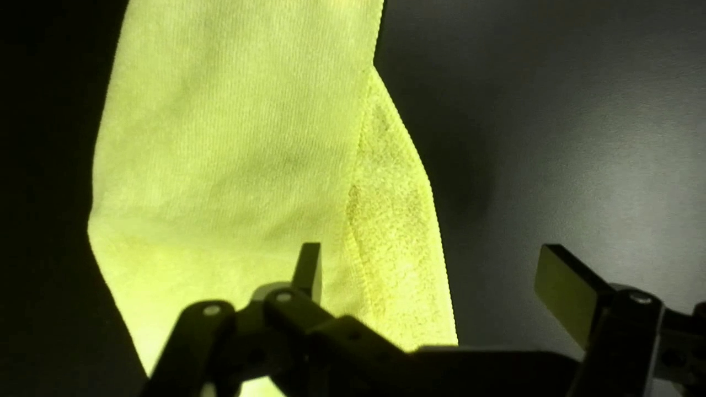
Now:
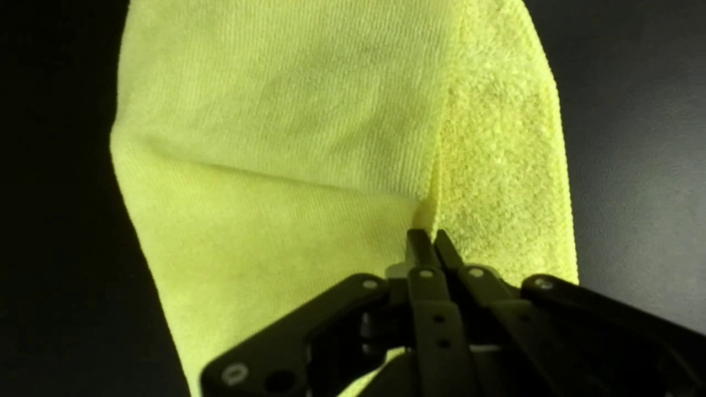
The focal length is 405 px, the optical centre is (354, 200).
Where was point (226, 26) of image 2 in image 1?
[180, 143]
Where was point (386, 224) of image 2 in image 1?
hidden
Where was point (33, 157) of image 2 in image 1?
[15, 222]
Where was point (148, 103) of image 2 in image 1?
[119, 198]
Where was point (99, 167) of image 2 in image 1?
[75, 231]
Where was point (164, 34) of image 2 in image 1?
[131, 147]
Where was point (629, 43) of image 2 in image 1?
[474, 153]
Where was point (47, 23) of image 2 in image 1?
[26, 115]
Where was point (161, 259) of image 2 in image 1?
[133, 311]
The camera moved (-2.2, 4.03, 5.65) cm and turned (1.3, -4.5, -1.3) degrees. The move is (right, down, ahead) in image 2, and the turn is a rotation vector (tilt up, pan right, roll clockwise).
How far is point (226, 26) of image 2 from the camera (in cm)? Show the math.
Same point in image 1: (180, 143)
Lens distortion: small
Without the rotation = (180, 143) rotated by (-1.3, 4.5, 1.3) degrees = (218, 150)
Disparity in y = 150 − 26 = 124 px
Pixels from centre = 150 − 200 = -50 px
Depth = (focal length × move down − pixels from centre × move ahead) ÷ disparity = (405 × 4.03 − (-50) × 5.65) ÷ 124 = (1632.15 − (-282.5)) ÷ 124 = 1914.65 ÷ 124 = 15.4 cm
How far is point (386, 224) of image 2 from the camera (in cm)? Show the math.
Same point in image 1: hidden, so can't triangulate
Depth by eye ≈ 16.7 cm
